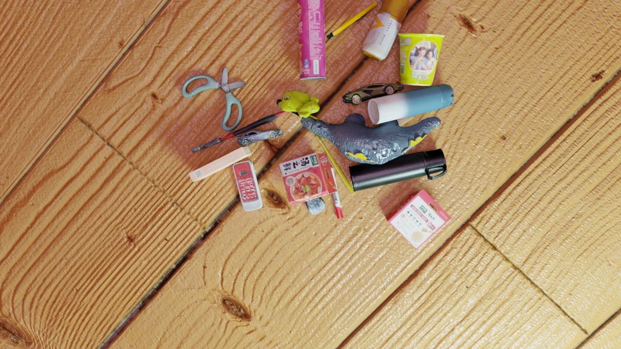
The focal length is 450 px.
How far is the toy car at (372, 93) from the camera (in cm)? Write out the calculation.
Edge pixels: (343, 102), (400, 84)
Physical size across the view ≈ 15.1 cm
Size in pixels = √((400 - 343)² + (102 - 84)²) = 60 px
Depth = focal length · physical size / size in pixels = 450 · 15.1 / 60 = 113.2 cm
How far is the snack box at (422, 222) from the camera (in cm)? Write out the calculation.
Edge pixels: (401, 235), (435, 201)
Physical size across the view ≈ 12.7 cm
Size in pixels = √((435 - 401)² + (235 - 201)²) = 48 px
Depth = focal length · physical size / size in pixels = 450 · 12.7 / 48 = 119.1 cm
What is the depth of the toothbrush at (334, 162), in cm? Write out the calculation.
Edge pixels: (316, 135), (353, 193)
Physical size across the view ≈ 18.4 cm
Size in pixels = √((353 - 316)² + (193 - 135)²) = 69 px
Depth = focal length · physical size / size in pixels = 450 · 18.4 / 69 = 120.0 cm
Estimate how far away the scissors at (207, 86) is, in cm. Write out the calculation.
Edge pixels: (187, 79), (239, 123)
Physical size across the view ≈ 17.9 cm
Size in pixels = √((239 - 187)² + (123 - 79)²) = 68 px
Depth = focal length · physical size / size in pixels = 450 · 17.9 / 68 = 118.5 cm
